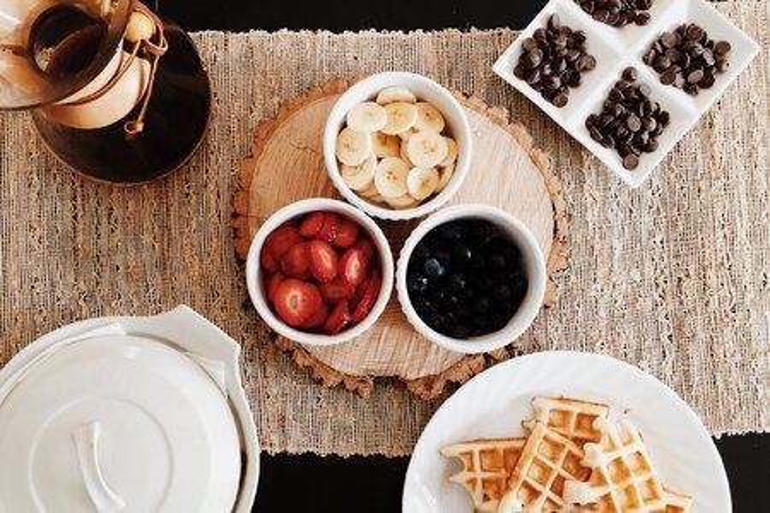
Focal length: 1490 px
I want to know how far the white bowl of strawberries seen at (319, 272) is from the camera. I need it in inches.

38.8 inches

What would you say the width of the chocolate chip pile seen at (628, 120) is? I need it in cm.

5.9 centimeters

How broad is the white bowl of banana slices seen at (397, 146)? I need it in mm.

99 millimeters

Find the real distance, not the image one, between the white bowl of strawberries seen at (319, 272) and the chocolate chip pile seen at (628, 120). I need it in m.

0.251 meters

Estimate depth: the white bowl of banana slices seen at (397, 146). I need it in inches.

39.9 inches

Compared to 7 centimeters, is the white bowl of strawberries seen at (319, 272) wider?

yes

